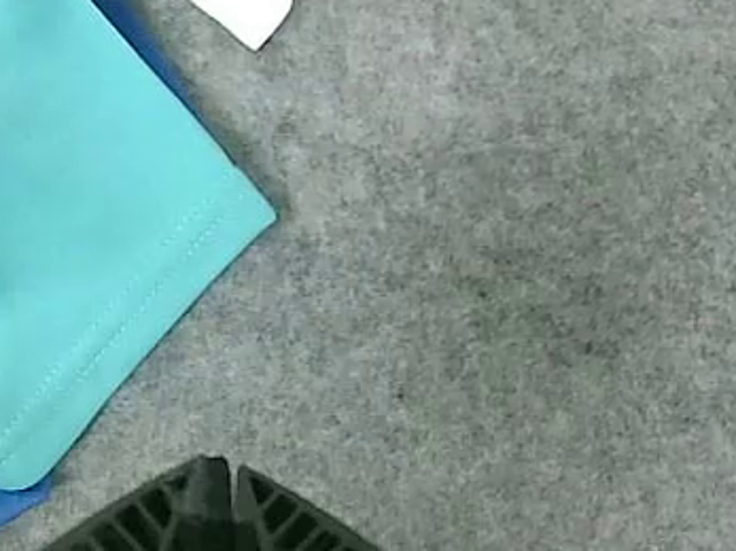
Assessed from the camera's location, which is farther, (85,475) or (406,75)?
(406,75)

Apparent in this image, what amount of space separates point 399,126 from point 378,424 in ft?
0.286

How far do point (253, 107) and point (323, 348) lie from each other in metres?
0.073

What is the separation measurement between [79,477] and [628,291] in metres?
0.166

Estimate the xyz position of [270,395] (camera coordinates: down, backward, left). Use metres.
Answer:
(0.034, -0.265, 0.027)

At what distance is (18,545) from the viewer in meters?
0.248

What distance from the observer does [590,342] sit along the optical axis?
0.282 metres

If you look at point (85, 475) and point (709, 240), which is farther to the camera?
point (709, 240)

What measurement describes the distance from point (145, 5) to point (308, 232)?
0.266 ft

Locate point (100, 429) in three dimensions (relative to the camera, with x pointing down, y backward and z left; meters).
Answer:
(0.042, -0.256, 0.073)

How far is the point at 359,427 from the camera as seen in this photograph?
0.267m

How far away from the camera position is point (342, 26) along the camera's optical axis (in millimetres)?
285

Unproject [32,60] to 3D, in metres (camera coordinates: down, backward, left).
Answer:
(-0.057, -0.252, 0.089)

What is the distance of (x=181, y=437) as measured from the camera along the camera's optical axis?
25.9cm

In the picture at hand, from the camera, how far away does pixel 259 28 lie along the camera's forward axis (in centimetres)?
27.8

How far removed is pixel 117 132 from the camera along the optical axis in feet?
0.848

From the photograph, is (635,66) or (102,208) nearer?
(102,208)

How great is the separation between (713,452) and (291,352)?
0.126 meters

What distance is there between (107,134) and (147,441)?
0.085 m

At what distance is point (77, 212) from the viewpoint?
0.834 feet

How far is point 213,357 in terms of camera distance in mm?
264
